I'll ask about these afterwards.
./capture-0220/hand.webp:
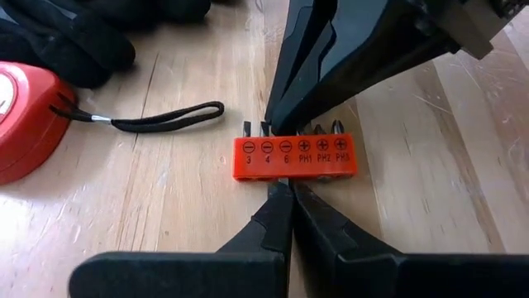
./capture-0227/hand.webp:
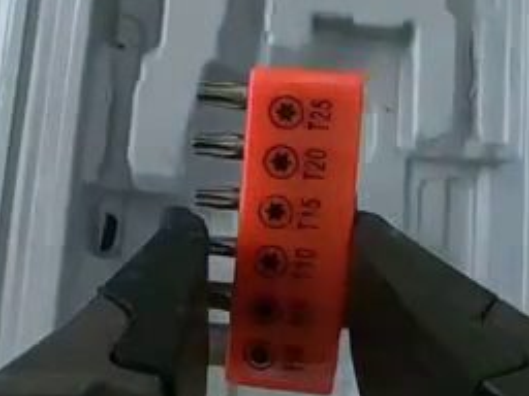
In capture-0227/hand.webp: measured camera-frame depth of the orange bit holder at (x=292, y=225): 3.7 in
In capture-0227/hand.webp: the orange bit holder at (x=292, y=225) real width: 0.6 in
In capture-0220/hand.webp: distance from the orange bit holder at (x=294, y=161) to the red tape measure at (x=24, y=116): 4.5 in
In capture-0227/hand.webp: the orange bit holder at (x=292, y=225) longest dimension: 1.8 in
